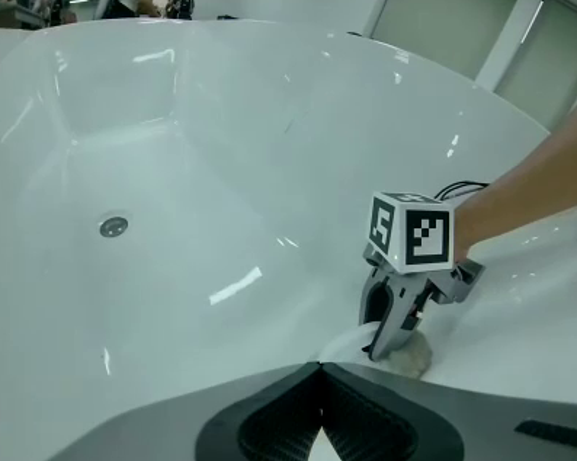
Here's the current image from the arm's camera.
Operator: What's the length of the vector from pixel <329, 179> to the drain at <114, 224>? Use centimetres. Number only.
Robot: 50
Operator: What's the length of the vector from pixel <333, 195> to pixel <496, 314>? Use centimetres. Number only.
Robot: 36
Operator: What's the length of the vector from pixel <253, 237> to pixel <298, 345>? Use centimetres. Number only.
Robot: 26
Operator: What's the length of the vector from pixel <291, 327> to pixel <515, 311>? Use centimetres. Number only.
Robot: 38
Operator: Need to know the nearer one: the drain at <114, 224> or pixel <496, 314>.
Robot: pixel <496, 314>
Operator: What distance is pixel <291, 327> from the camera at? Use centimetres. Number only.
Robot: 37
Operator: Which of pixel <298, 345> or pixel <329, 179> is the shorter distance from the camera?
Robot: pixel <298, 345>
